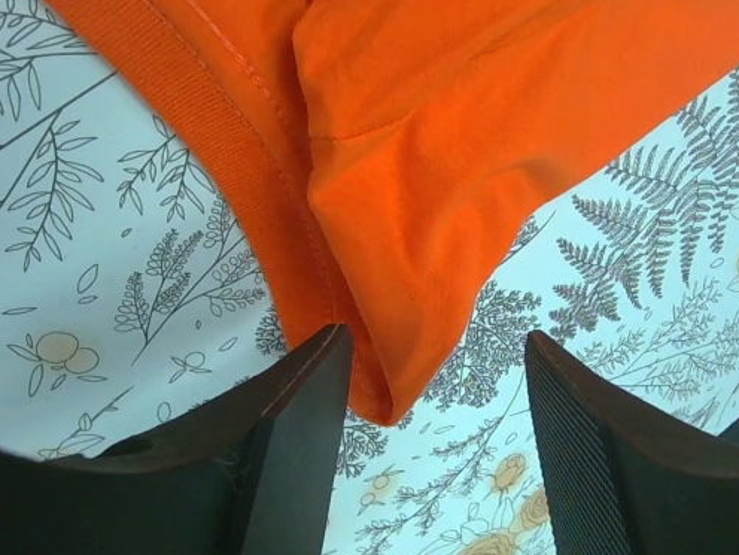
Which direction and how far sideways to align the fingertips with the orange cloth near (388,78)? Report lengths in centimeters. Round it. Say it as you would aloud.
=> left: one centimetre
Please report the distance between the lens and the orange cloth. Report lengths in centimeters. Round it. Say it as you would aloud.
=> fourteen centimetres
